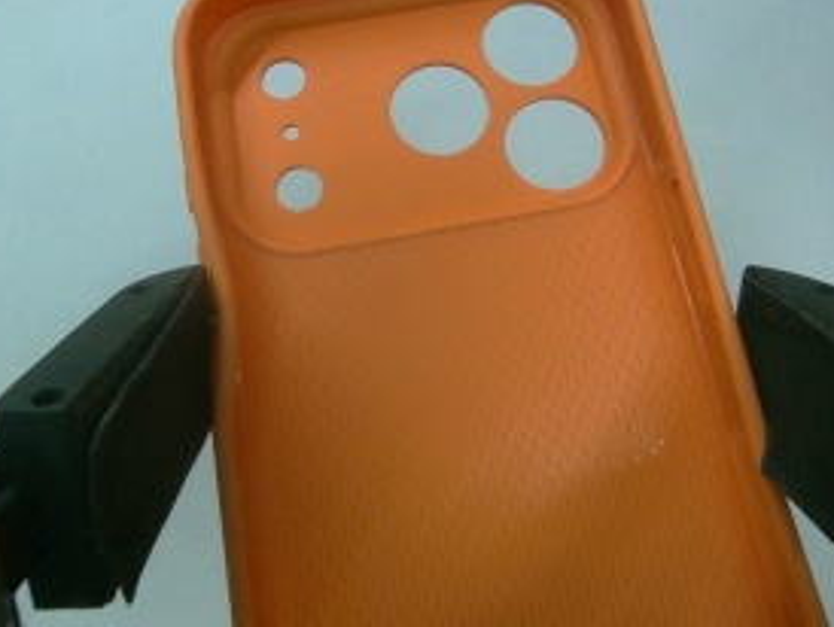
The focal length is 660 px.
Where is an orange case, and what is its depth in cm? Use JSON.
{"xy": [491, 421], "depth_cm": 9.1}
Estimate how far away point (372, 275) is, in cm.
9.7
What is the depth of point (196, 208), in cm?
9.2
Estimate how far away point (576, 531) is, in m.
0.087
